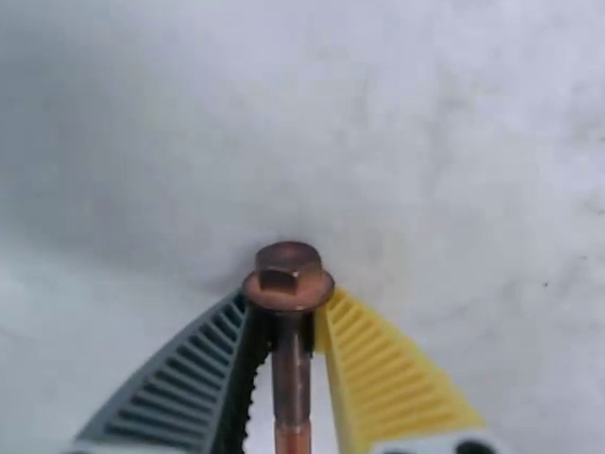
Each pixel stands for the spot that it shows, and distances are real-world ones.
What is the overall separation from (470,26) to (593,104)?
31 millimetres

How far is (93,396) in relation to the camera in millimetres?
165

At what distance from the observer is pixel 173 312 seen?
0.137m

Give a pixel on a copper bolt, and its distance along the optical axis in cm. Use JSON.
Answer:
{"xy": [286, 280], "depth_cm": 11.1}

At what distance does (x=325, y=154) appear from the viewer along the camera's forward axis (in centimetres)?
10.3

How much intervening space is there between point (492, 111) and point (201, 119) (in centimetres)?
5.9

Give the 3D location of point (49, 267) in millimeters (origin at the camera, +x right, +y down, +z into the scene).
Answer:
(-66, 11, 129)

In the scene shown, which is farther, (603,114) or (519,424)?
(519,424)

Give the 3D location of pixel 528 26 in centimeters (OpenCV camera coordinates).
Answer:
(4.1, -3.6, 8.6)

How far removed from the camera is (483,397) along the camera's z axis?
157 mm

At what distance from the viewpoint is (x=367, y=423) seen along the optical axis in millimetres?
85

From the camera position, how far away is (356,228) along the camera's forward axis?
0.115 metres

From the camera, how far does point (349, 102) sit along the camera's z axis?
96 mm

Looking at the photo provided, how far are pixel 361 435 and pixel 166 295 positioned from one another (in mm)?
71

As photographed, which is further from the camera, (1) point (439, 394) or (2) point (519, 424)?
(2) point (519, 424)

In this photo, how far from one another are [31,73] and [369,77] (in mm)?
66

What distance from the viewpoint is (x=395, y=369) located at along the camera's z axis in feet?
0.314

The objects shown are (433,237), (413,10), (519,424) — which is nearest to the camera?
(413,10)
